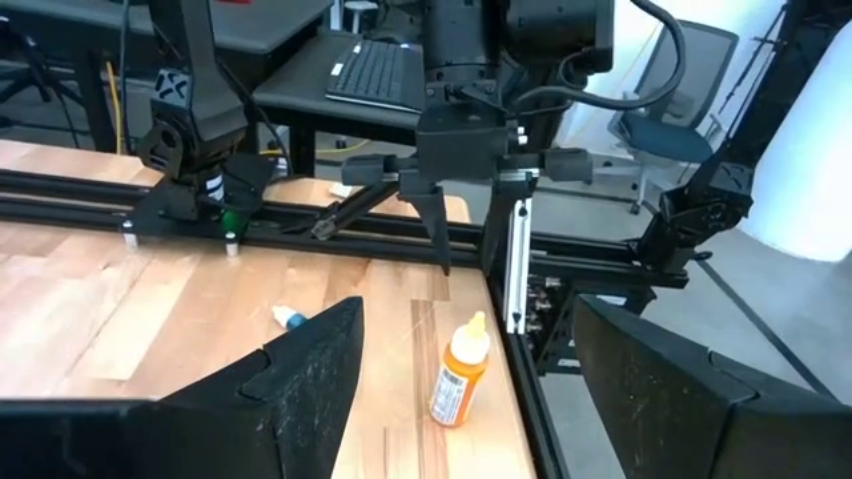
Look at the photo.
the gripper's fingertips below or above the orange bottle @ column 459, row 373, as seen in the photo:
Above.
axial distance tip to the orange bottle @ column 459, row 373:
0.181 m.
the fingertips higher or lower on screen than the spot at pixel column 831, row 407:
Higher.
